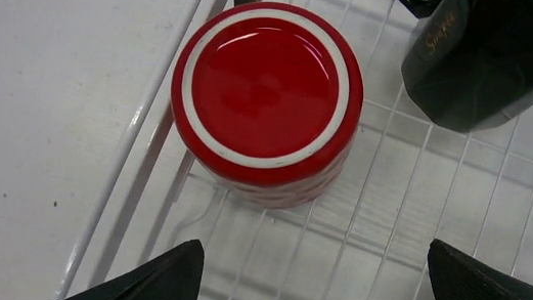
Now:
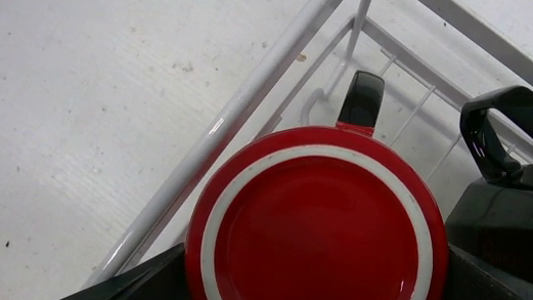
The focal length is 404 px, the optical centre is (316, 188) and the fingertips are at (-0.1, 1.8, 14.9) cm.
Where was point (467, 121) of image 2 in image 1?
out of view
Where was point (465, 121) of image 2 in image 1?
out of view
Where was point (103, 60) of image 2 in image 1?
[98, 38]
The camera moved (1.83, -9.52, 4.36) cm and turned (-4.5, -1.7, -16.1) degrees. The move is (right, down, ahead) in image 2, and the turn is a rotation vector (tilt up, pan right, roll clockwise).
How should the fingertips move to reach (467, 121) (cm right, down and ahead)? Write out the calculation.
In image 1: out of view, so can't triangulate
Estimated depth ≈ 18.1 cm
Right of the camera = (x − centre x) × depth ÷ focal length = (467 − 316) × 18.1 ÷ 404 = 6.8 cm
Down from the camera = (y − centre y) × depth ÷ focal length = (121 − 188) × 18.1 ÷ 404 = -3.0 cm
From the fingertips = (right, down, depth) − fingertips = (6.8, -3.0, 18.1) − (-0.1, 1.8, 14.9) = (6.9, -4.8, 3.2) cm
Would the fingertips close on that exact spot? no
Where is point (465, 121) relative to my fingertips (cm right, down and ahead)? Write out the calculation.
In image 1: out of view, so can't triangulate
Estimated depth ≈ 18.2 cm
Right of the camera = (x − centre x) × depth ÷ focal length = (465 − 316) × 18.2 ÷ 404 = 6.7 cm
Down from the camera = (y − centre y) × depth ÷ focal length = (121 − 188) × 18.2 ÷ 404 = -3.0 cm
From the fingertips = (right, down, depth) − fingertips = (6.7, -3.0, 18.2) − (-0.1, 1.8, 14.9) = (6.8, -4.8, 3.3) cm
Would the fingertips close on that exact spot? no
